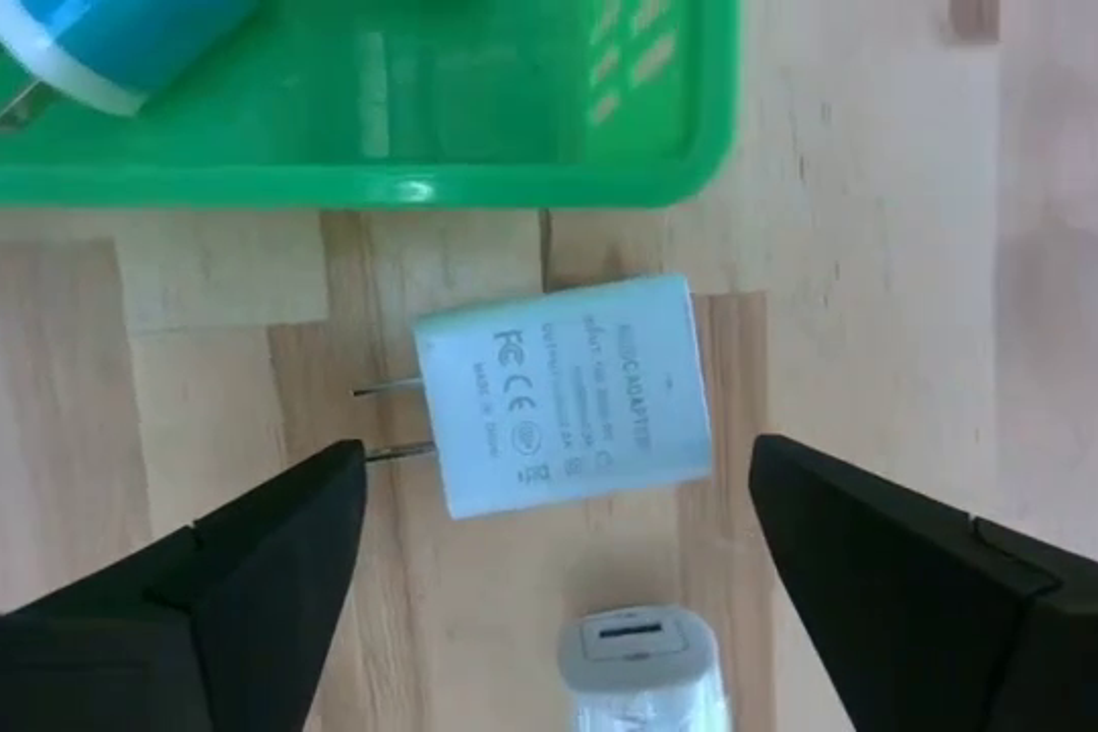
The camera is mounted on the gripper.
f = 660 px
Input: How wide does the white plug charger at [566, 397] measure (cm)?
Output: Best guess: 4.6 cm.
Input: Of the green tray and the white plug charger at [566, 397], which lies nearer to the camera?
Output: the green tray
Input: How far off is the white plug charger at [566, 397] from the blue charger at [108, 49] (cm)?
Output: That's roughly 9.4 cm.
